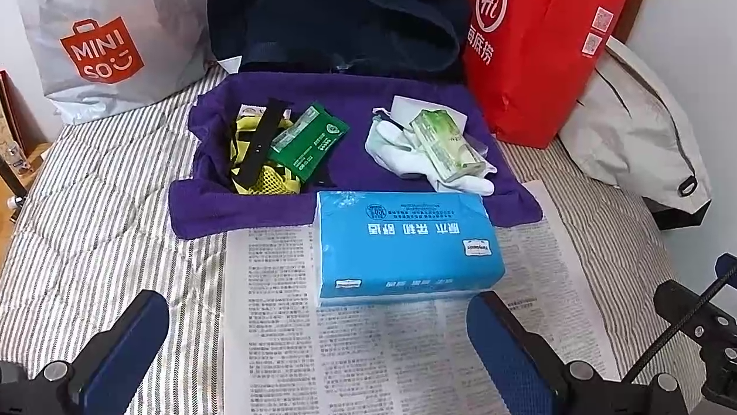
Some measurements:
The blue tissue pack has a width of 9 cm.
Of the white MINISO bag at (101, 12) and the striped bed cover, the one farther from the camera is the striped bed cover.
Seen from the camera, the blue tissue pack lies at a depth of 27 cm.
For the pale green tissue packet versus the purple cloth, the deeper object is the purple cloth.
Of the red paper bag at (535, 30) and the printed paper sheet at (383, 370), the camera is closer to the printed paper sheet.
